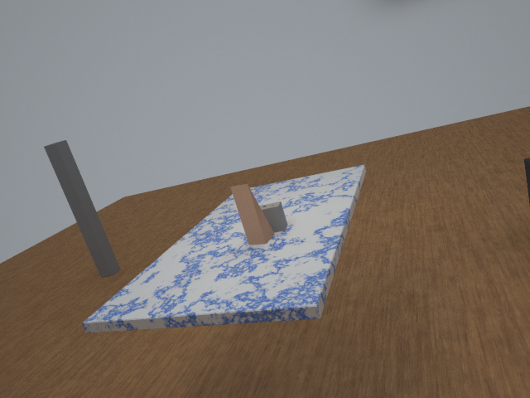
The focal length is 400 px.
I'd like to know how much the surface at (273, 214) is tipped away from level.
90 degrees.
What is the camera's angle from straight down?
75 degrees.
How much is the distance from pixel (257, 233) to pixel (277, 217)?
85 mm.
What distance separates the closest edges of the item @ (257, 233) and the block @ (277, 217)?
8 mm.
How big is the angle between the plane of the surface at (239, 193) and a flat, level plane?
90 degrees.
